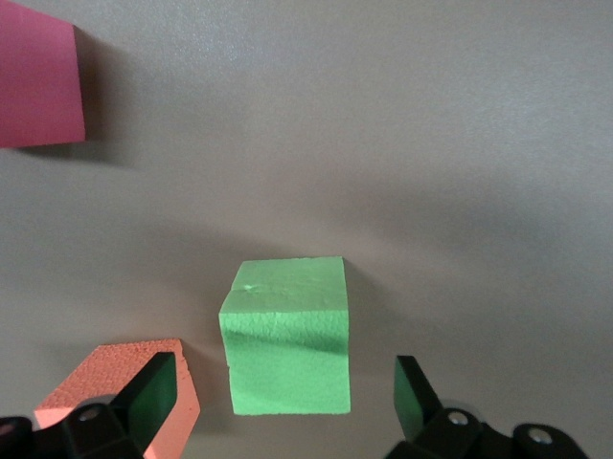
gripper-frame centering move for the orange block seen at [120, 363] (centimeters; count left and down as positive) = [10.7, 2.4]
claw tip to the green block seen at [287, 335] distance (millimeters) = 17
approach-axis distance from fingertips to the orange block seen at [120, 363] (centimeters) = 6.2
